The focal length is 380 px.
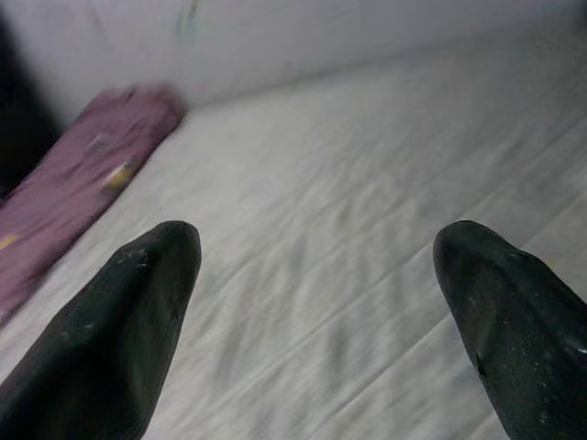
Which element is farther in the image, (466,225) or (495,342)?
(466,225)

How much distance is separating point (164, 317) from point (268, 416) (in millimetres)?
380

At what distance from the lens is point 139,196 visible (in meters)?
0.924

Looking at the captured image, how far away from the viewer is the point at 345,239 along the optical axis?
58.5 centimetres

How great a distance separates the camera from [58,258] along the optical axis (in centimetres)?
80.9

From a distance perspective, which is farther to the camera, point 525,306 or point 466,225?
point 466,225

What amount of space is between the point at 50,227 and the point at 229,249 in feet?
1.713

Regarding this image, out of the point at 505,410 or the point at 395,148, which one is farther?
the point at 395,148

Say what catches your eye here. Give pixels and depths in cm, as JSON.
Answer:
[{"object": "purple-pink cloth", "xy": [73, 193], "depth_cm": 99.8}]

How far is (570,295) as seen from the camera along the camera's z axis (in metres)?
0.064

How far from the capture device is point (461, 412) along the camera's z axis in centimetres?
35.6

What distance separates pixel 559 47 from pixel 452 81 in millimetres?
252

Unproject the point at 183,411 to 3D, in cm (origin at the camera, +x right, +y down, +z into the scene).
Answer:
(-13.3, 22.7, 44.1)

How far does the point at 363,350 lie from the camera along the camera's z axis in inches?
17.05

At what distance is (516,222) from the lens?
1.688 ft

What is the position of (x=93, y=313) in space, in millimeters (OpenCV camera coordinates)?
(-33, 15, 61)

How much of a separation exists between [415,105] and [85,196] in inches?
33.38

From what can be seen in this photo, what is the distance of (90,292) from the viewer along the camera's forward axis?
6.5 centimetres
